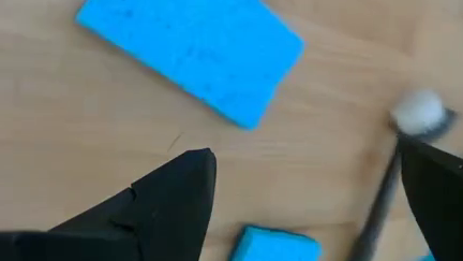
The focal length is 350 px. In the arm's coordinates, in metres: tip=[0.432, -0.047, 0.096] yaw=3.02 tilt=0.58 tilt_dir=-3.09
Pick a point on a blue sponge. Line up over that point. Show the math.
Blue sponge: at (191, 61)
Spot straight below the gripper: (201, 94)
Gap right in the image ≈ -0.004 m
Gap up in the image ≈ 0.018 m
Image right, in the arm's axes = (cos(yaw), sin(yaw)) = (cos(3.02), sin(3.02)) = (-0.993, 0.121)
Image up, in the arm's axes = (-sin(yaw), cos(yaw)) = (-0.121, -0.993)
Move = gap right × image right + gap up × image up = -0.004 × (-0.993, 0.121) + 0.018 × (-0.121, -0.993) = (0.002, -0.018) m
Target = tip + move = (0.432, -0.047) + (0.002, -0.018) = (0.434, -0.065) m
Length of the move = √(0.002² + (-0.018)²) = 0.018 m
Lined up already (within 0.02 m)? 0.018 < 0.02, so yes
